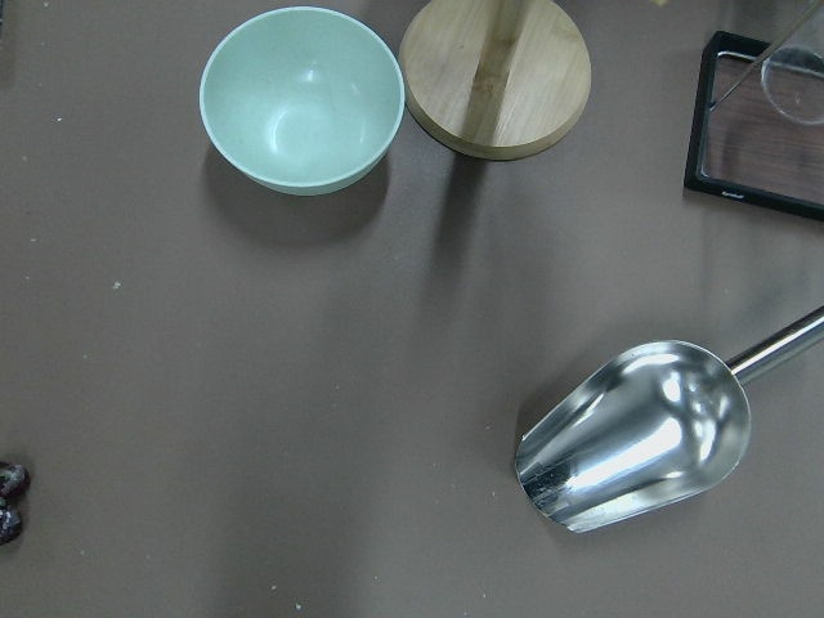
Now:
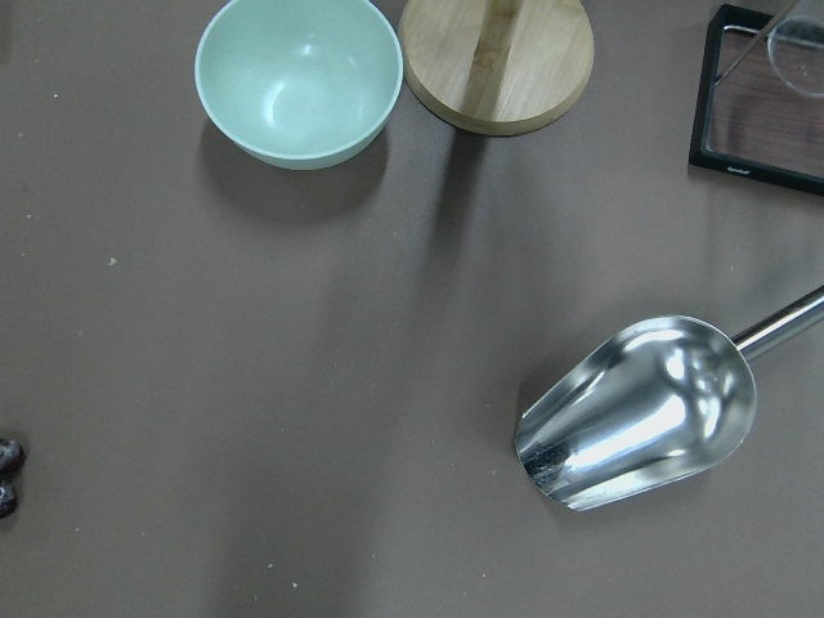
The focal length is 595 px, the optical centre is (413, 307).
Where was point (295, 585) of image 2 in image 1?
[299, 606]
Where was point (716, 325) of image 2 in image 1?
[711, 349]
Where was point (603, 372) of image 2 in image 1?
[602, 395]
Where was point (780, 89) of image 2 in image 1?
[774, 114]
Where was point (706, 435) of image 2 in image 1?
[702, 457]
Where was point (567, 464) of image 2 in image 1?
[566, 485]
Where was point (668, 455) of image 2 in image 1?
[666, 476]
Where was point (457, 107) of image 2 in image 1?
[457, 132]
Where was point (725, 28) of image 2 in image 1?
[719, 54]
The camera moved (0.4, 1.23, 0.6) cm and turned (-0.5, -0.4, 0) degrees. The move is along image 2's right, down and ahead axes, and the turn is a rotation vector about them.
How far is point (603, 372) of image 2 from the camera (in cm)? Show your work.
In image 1: (602, 395)
Lens distortion: small
With the camera's turn undone = (602, 395) rotated by (0.5, 0.4, 0) degrees = (606, 390)
Shift in y = 390 - 372 = 18 px
Pixels from centre = 390 - 307 = 83 px
Depth = (focal length × move down - pixels from centre × move ahead) / shift = (595 × 1.23 - 83 × 0.6) / 18 = (731.85 - 49.8) / 18 = 682.05 / 18 = 37.9 cm
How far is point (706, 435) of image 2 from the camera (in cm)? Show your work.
In image 1: (702, 457)
Lens distortion: small
With the camera's turn undone = (702, 457) rotated by (0.5, 0.4, 0) degrees = (707, 452)
Shift in y = 452 - 435 = 17 px
Pixels from centre = 452 - 307 = 145 px
Depth = (focal length × move down - pixels from centre × move ahead) / shift = (595 × 1.23 - 145 × 0.6) / 17 = (731.85 - 87) / 17 = 644.85 / 17 = 37.9 cm
